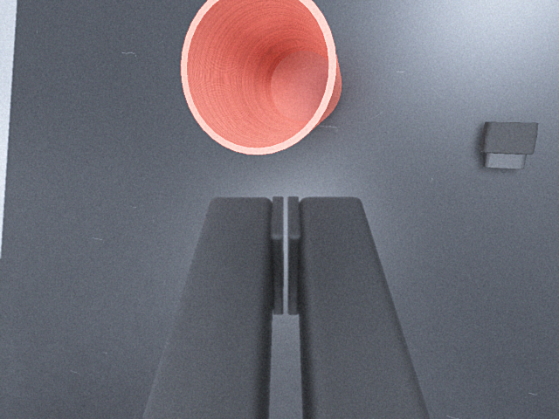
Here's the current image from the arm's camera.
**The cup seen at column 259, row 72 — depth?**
225 millimetres.

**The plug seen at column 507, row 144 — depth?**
202 millimetres.

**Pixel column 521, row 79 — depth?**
204 millimetres.

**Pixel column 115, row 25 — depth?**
271 millimetres.

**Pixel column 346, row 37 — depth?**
225 millimetres.

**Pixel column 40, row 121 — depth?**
315 millimetres.

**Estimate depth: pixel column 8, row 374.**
It's roughly 419 millimetres from the lens.

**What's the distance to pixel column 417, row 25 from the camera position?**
Roughly 212 millimetres from the viewpoint.

